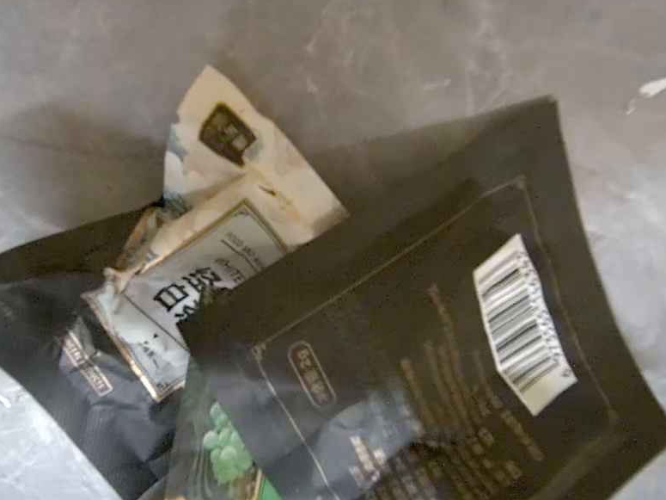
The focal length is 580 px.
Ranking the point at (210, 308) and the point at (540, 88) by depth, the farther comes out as the point at (540, 88).
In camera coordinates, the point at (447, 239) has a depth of 12.1 cm.
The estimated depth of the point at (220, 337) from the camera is 10.7 cm.
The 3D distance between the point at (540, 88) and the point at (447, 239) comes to 3.7 cm.
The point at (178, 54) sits 11.6 cm from the camera.
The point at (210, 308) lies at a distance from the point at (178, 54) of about 5.0 cm.
